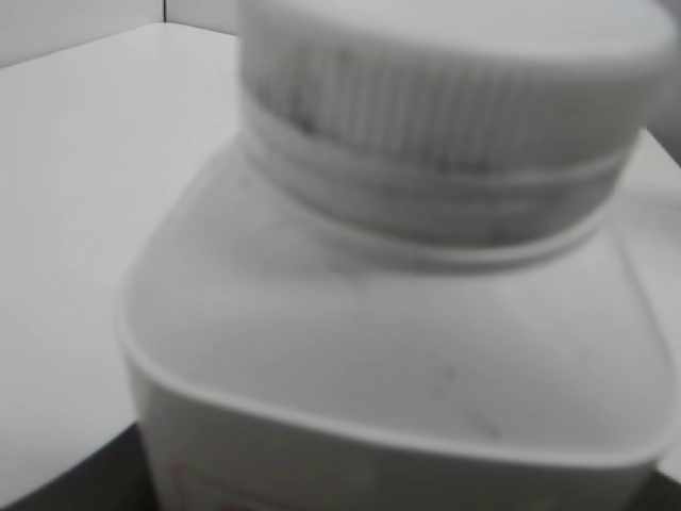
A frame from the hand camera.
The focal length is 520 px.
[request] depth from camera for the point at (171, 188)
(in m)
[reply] About 0.305 m from the camera.
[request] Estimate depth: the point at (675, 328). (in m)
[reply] I'd say 0.260 m.
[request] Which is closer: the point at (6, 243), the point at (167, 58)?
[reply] The point at (6, 243) is closer.
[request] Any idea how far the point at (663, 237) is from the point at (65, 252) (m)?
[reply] ~0.348 m
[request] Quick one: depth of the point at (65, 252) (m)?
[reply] It's about 0.242 m away.
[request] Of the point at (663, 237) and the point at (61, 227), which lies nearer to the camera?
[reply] The point at (61, 227) is closest.
